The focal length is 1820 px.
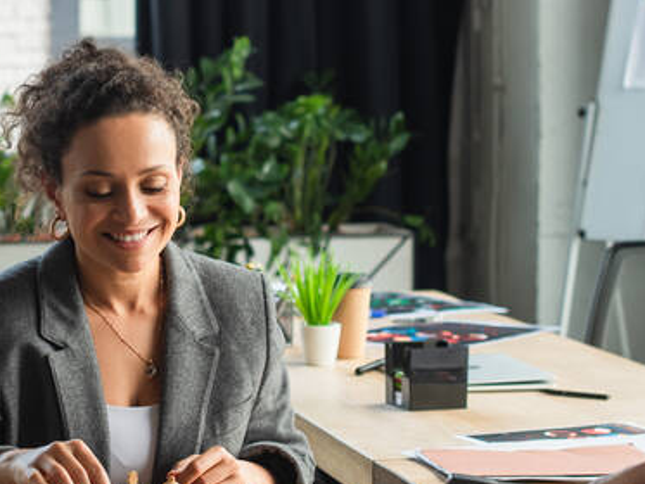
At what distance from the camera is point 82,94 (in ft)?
6.87

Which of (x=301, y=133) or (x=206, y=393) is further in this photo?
(x=301, y=133)

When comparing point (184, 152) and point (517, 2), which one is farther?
point (517, 2)

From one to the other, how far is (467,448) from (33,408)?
587 millimetres

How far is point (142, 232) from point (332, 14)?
12.0 feet

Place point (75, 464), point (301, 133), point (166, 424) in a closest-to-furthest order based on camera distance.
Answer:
point (75, 464) < point (166, 424) < point (301, 133)

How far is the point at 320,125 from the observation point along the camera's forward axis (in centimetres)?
525

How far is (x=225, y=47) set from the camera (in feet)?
18.2

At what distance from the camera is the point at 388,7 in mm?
5624

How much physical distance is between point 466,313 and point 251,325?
154cm

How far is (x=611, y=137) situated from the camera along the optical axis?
497 cm

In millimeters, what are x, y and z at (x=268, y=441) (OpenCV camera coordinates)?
(-64, 235, 2157)

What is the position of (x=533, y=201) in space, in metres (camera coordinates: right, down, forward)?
(0.61, -0.12, 5.41)

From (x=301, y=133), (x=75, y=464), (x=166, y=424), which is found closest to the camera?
(x=75, y=464)

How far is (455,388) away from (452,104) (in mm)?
3291

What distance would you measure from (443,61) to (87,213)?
3.81 meters

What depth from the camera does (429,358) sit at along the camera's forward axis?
264 cm

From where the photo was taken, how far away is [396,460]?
227 centimetres

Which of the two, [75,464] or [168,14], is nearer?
[75,464]

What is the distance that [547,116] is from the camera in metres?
5.37

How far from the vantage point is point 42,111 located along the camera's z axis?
7.04 feet

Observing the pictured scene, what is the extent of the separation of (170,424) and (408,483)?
0.95ft

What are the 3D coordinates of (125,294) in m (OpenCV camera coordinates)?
(-0.24, 0.06, 2.17)
